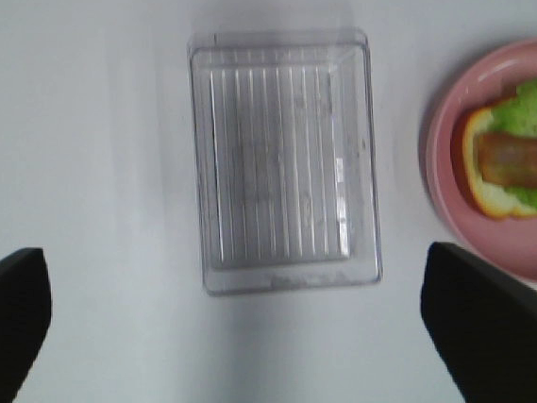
Query: How far forward, along the gripper's axis, is the plate located at (507, 242) from the tips of the jaws?
Result: 24.2 cm
Query: right shift needed to reach the plate located at (507, 242)?
Result: yes
